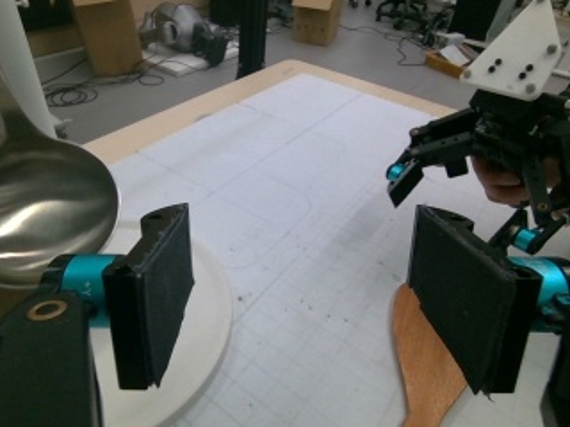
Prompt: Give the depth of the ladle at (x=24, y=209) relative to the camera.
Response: about 6.3 inches

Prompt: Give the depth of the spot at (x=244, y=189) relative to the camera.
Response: about 17.3 inches

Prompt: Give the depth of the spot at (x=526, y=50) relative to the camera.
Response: about 10.3 inches

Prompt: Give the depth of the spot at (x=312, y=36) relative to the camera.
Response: about 118.9 inches

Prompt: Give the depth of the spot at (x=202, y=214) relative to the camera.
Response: about 15.8 inches

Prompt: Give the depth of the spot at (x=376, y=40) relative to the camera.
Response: about 128.9 inches

